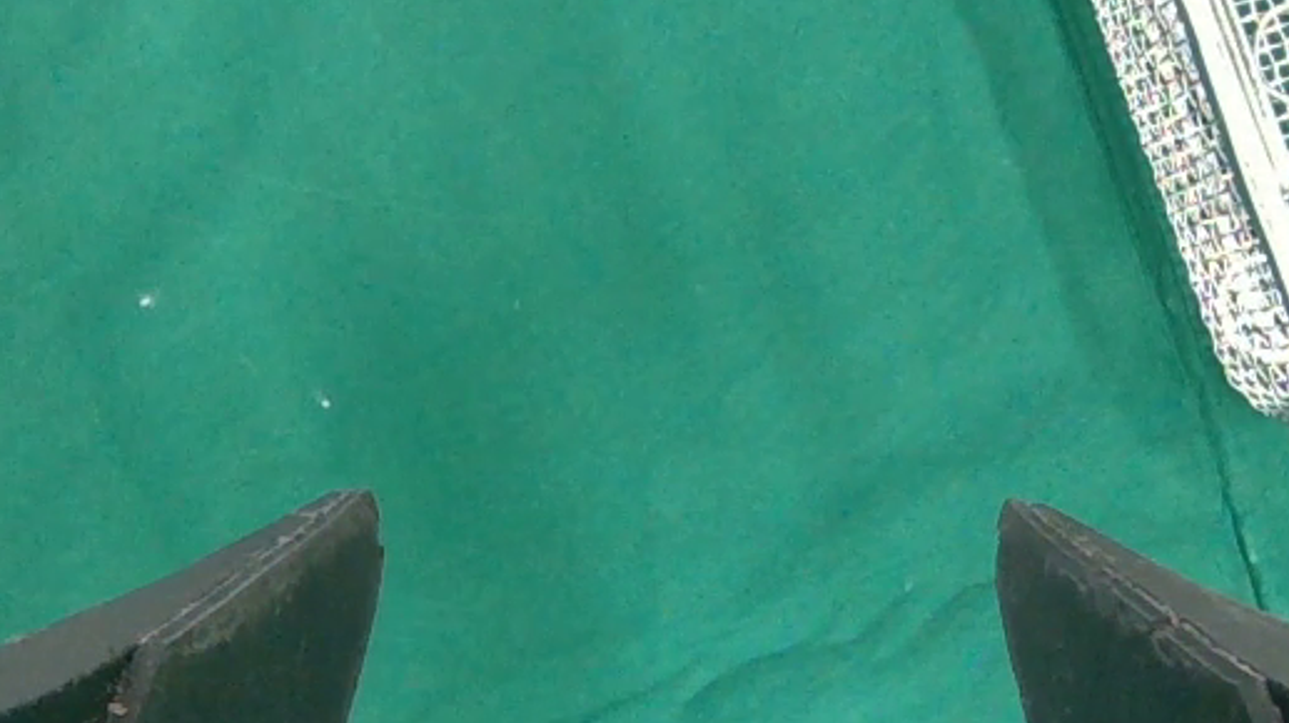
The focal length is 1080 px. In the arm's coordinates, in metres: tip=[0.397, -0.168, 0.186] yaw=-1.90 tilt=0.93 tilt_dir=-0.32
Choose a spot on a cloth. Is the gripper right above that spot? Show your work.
Cloth: pixel (494, 158)
Going straight down, the gripper lands at: (704, 490)
Gap right in the picture ≈ -0.060 m
Gap up in the picture ≈ 0.097 m
Picture right, in the arm's axes = (cos(yaw), sin(yaw)) = (cos(-1.90), sin(-1.90)) = (-0.323, -0.946)
Picture up, in the arm's axes = (-sin(yaw), cos(yaw)) = (0.946, -0.323)
Move = gap right * picture right + gap up * picture up = -0.060 * (-0.323, -0.946) + 0.097 * (0.946, -0.323) = (0.111, 0.025) m
Goal = tip + move = (0.397, -0.168) + (0.111, 0.025) = (0.508, -0.143) m
Distance to move = sqrt(0.111^2 + 0.025^2) = 0.114 m
Lined up (within 0.02 m)? 0.114 >= 0.02, so no
